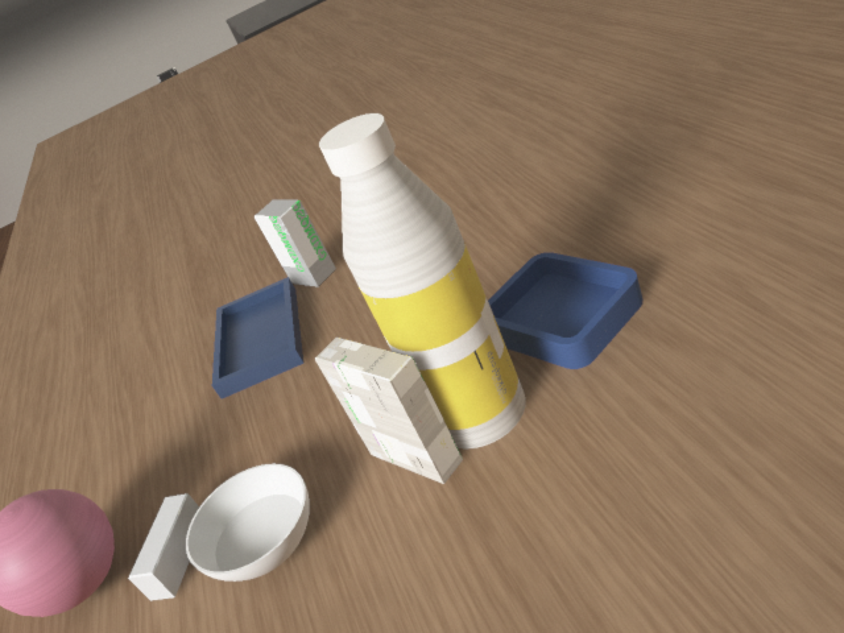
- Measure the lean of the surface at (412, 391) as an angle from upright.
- 0 degrees
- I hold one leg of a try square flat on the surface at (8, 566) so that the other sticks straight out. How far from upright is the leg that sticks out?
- 50 degrees
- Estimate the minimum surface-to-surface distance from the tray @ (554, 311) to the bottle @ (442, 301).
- 0.8 inches
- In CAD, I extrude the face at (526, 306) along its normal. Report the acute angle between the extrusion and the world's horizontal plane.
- 90 degrees
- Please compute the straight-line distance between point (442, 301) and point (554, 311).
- 5.1 inches
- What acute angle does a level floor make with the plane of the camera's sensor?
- 56 degrees
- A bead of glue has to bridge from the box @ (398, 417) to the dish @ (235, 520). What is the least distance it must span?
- 1.5 inches
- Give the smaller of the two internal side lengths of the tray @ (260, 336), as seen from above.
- 2.1 inches
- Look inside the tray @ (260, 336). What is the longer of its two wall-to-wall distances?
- 3.6 inches
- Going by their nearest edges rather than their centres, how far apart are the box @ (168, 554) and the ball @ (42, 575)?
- 0.8 inches
